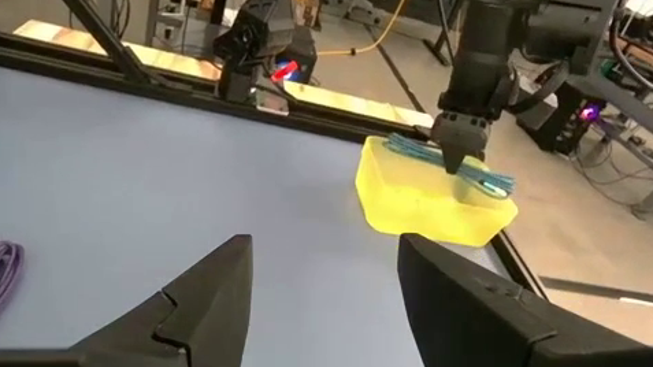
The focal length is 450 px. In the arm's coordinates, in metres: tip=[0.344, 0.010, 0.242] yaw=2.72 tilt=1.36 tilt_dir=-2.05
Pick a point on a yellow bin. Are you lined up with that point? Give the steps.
Yellow bin: at (431, 201)
Spot straight below the gripper: below the picture
Error right in the picture ≈ 0.205 m
Error up in the picture ≈ 0.335 m
Picture right, in the arm's axes = (cos(yaw), sin(yaw)) = (cos(2.72), sin(2.72)) = (-0.912, 0.409)
Picture up, in the arm's axes = (-sin(yaw), cos(yaw)) = (-0.409, -0.912)
Move = error right × picture right + error up × picture up = 0.205 × (-0.912, 0.409) + 0.335 × (-0.409, -0.912) = (-0.324, -0.222) m
Goal = tip + move = (0.344, 0.010) + (-0.324, -0.222) = (0.020, -0.212) m
Length of the move = √((-0.324)² + (-0.222)²) = 0.393 m
Lined up (within 0.02 m)? 0.393 ≥ 0.02, so no
